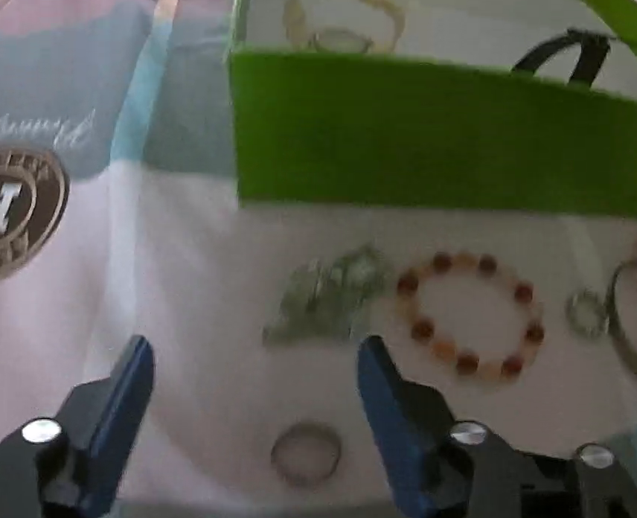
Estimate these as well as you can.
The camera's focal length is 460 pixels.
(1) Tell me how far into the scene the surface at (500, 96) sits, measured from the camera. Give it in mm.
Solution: 142 millimeters from the camera.
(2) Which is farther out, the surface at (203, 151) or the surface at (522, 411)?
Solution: The surface at (203, 151), I'd say.
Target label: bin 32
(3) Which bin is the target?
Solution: Bin 32
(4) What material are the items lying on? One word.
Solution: Fabric
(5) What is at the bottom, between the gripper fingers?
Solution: A plain ring
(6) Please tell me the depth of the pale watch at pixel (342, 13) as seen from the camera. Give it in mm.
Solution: Depth: 208 millimeters.
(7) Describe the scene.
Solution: A gripper with two dark blue-tipped fingers reaches over a pale patterned cloth. Several small accessories lie on it, including a beaded bracelet, rings and a translucent greenish item. An open green box with more items inside sits at the top right.
